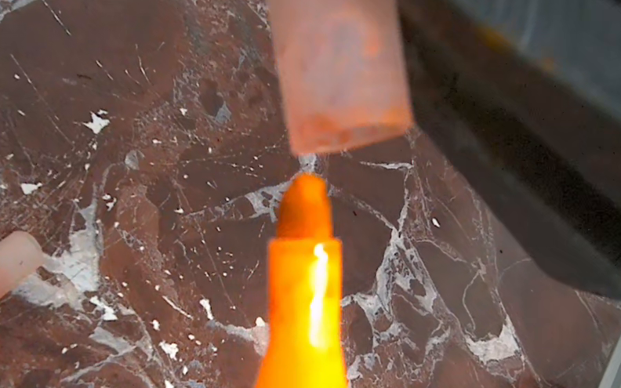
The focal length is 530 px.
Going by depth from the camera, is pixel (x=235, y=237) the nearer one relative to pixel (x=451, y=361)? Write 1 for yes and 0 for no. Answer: 1
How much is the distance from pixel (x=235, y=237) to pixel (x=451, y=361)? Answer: 16.1 centimetres
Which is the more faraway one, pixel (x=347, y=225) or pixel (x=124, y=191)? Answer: Pixel (x=347, y=225)
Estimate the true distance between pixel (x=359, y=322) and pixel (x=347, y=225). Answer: 6.2 centimetres
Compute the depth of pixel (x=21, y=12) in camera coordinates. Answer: 27.1 centimetres
